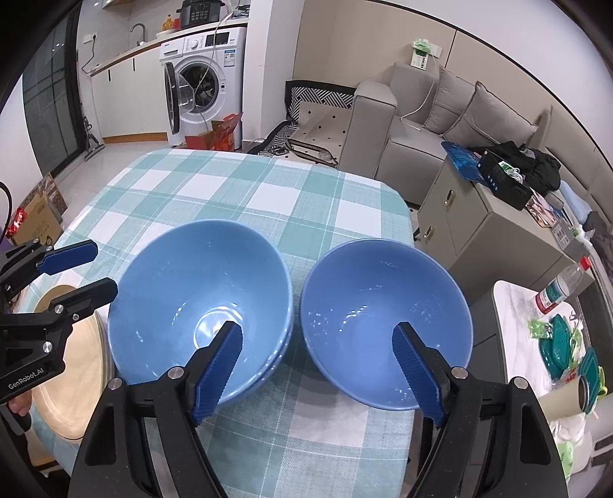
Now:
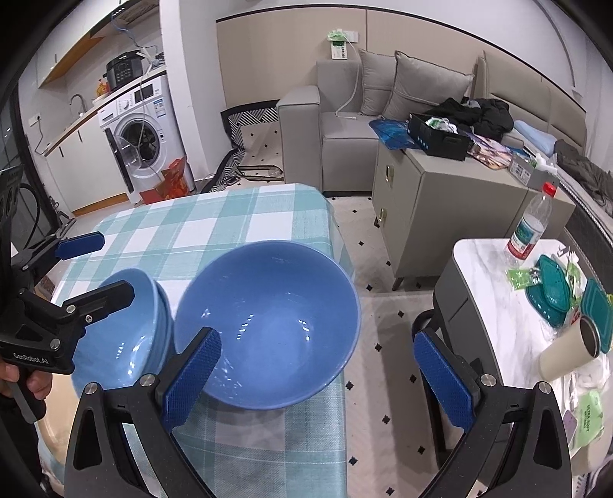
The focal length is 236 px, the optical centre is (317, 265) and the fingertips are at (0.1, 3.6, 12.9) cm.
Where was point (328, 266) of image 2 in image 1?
[446, 281]
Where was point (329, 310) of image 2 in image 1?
[437, 321]
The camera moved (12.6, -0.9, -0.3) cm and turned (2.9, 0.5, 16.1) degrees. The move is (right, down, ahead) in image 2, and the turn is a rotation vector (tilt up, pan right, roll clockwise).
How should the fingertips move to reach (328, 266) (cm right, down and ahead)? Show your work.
In image 1: (446, 281)
Lens distortion: too large to triangulate
Estimated depth ≈ 22.4 cm
Right of the camera = (x − centre x) × depth / focal length = (328 − 317) × 22.4 / 236 = 1.0 cm
Down from the camera = (y − centre y) × depth / focal length = (266 − 265) × 22.4 / 236 = 0.1 cm
From the fingertips = (right, down, depth) − fingertips = (1.0, 0.1, 22.4) − (0.1, 3.6, 12.9) = (0.9, -3.5, 9.5) cm
Between the fingers? no
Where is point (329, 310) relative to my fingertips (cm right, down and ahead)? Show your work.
In image 1: (437, 321)
Lens distortion: too large to triangulate
Estimated depth ≈ 22.3 cm
Right of the camera = (x − centre x) × depth / focal length = (329 − 317) × 22.3 / 236 = 1.1 cm
Down from the camera = (y − centre y) × depth / focal length = (310 − 265) × 22.3 / 236 = 4.3 cm
From the fingertips = (right, down, depth) − fingertips = (1.1, 4.3, 22.3) − (0.1, 3.6, 12.9) = (1.0, 0.7, 9.4) cm
Between the fingers? no
